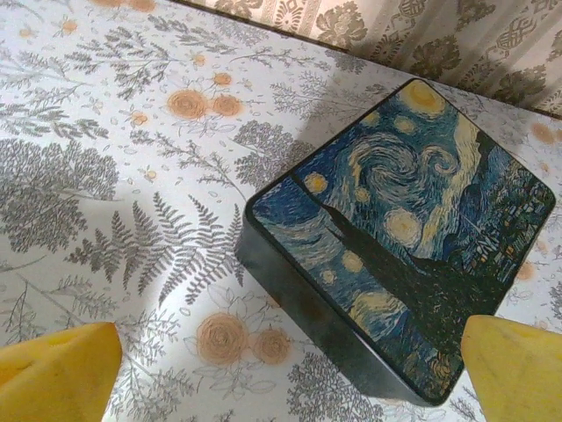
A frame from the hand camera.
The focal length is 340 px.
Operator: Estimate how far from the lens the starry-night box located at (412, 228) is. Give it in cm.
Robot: 25.9cm.
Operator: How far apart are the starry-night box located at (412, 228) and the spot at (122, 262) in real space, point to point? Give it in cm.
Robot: 23.2cm.
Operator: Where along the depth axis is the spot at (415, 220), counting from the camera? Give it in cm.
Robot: 26.3cm.
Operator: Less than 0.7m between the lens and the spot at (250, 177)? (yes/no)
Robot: Yes.
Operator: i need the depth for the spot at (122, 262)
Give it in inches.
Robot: 11.0in.
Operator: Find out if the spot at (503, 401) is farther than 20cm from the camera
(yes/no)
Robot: No.
